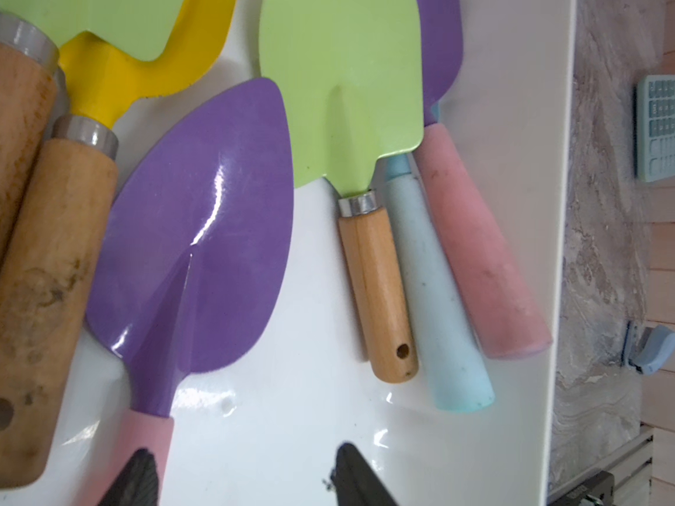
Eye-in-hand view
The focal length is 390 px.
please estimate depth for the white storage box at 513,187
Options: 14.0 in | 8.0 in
8.0 in
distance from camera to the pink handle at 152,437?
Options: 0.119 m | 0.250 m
0.119 m
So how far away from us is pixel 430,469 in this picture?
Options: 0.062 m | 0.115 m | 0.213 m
0.213 m
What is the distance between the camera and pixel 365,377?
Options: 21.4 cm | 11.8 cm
21.4 cm
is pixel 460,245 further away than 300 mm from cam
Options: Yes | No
No
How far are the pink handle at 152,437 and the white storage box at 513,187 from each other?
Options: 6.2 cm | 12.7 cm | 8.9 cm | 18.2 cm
18.2 cm
